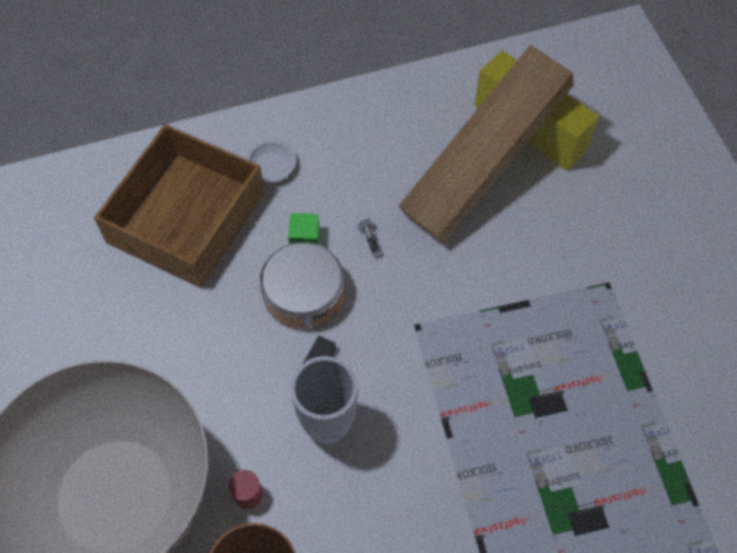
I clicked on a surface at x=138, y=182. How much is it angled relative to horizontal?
90°
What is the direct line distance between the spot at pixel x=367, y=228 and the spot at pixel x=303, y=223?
6.9 centimeters
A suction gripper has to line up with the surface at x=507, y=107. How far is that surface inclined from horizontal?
21°
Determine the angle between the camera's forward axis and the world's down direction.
28°
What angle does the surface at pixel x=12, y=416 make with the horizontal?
79°
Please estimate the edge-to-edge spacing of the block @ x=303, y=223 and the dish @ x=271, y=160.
5.3 centimeters
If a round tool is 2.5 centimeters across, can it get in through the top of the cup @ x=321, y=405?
yes
